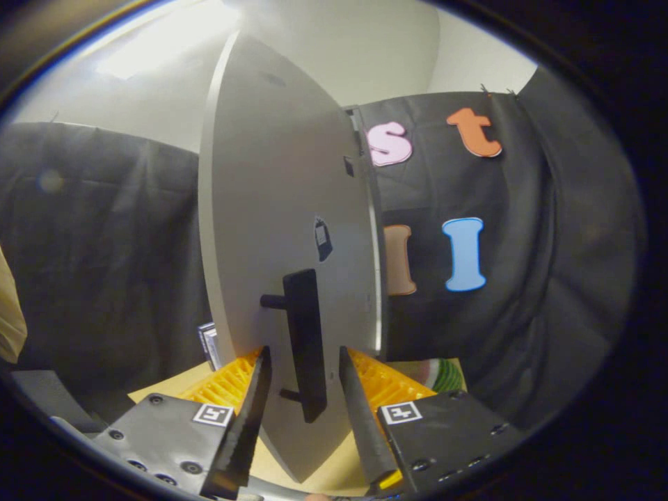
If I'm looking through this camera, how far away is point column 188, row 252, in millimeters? 959 millimeters
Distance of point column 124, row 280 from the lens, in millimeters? 625 millimeters
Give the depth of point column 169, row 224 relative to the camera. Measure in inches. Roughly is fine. 34 inches
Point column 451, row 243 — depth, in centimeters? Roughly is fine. 79 centimeters
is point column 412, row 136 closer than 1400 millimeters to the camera Yes
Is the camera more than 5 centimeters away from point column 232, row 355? Yes
